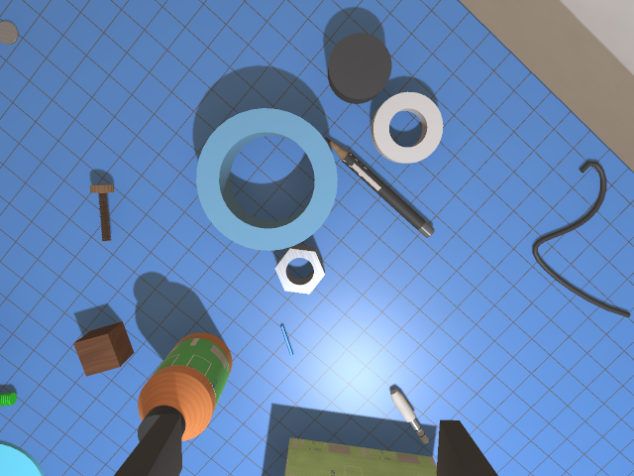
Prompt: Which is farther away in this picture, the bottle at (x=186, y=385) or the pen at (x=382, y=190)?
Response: Of the bottle at (x=186, y=385) and the pen at (x=382, y=190), the camera is farther from the pen.

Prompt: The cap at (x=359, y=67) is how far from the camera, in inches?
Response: Looking through the camera, the cap at (x=359, y=67) is about 14.8 in away.

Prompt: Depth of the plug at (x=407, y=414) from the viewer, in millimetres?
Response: The range from the camera to the plug at (x=407, y=414) is 444 mm.

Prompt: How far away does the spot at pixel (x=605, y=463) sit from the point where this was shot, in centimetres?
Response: Measured from the camera, the spot at pixel (x=605, y=463) is 46.4 cm away.

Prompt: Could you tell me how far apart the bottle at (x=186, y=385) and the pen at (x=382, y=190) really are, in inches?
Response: The bottle at (x=186, y=385) and the pen at (x=382, y=190) sit about 8.8 in from each other.

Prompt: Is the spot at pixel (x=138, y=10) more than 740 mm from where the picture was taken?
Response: Nope

